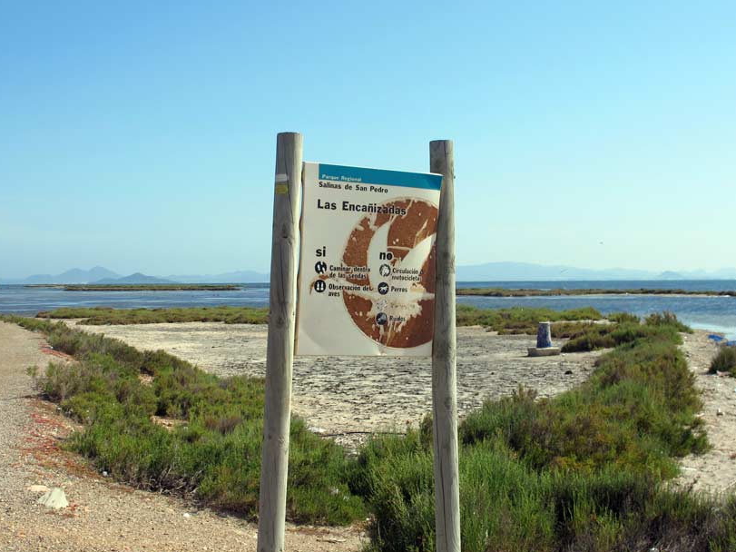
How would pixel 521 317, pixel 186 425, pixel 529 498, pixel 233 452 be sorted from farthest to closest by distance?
pixel 521 317, pixel 186 425, pixel 233 452, pixel 529 498

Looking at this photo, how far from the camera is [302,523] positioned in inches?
271

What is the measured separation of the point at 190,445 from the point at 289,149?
5502 millimetres

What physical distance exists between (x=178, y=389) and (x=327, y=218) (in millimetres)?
9777

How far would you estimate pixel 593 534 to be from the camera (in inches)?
203

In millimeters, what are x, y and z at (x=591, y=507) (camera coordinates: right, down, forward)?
(1728, 1794, 5559)

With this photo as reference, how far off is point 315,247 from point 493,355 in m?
20.5

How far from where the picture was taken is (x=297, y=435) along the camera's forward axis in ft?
30.8

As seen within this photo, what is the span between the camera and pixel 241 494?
7.04 metres

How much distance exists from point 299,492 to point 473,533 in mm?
2587

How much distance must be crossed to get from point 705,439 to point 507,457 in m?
4.34

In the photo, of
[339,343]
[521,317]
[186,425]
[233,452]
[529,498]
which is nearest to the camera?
[339,343]

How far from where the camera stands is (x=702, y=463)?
918cm

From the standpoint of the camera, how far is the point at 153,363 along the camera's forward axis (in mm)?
16513

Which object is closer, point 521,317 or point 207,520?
point 207,520

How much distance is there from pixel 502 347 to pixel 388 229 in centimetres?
2344

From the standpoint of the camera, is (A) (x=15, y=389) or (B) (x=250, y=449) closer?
(B) (x=250, y=449)

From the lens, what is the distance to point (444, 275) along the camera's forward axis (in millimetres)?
3931

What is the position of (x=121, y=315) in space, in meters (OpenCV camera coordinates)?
(-15.59, 2.50, 45.63)

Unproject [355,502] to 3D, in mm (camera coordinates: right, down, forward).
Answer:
(-131, 2331, 7409)

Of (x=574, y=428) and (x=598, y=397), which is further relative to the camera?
(x=598, y=397)

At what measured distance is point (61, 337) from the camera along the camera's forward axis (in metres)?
18.9

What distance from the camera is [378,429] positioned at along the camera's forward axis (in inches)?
434
